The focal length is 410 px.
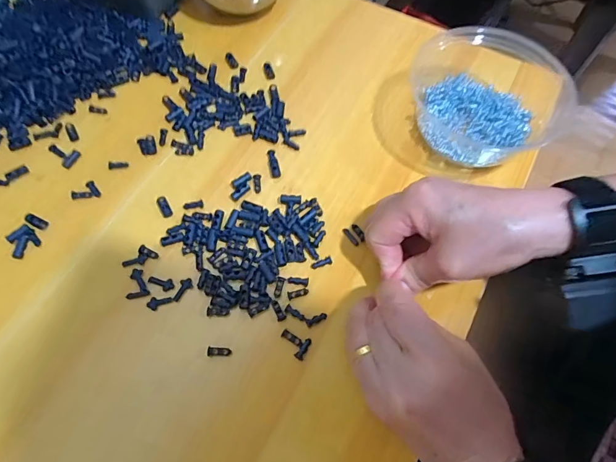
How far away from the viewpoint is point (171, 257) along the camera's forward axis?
336 mm

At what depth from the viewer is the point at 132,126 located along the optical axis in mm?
392

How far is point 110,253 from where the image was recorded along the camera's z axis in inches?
13.29

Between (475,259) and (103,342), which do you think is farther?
(103,342)

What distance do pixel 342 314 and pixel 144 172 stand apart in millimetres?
216

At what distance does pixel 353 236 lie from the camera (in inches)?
13.65

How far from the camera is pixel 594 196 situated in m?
0.25

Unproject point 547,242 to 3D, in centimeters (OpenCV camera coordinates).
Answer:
(14.7, 0.7, 25.0)

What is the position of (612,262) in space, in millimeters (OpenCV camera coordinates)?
(191, 20, 256)

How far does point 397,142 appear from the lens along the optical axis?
15.35 inches

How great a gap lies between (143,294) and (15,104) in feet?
0.77

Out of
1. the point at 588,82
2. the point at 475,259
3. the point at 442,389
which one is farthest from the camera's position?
the point at 588,82

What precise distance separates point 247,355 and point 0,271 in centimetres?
20.8

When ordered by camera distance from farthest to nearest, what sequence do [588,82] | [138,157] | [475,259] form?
[588,82], [138,157], [475,259]

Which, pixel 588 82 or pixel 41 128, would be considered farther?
pixel 588 82

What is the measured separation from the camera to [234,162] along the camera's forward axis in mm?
379

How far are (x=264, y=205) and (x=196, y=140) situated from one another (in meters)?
0.09

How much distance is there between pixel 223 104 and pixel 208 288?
0.19 metres

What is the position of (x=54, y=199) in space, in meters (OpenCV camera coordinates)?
(-0.219, -0.027, 0.359)

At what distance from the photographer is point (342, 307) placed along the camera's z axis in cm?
32.0

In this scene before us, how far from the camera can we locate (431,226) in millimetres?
270

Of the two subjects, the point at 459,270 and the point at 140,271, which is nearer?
the point at 459,270

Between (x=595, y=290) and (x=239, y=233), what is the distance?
0.25 m
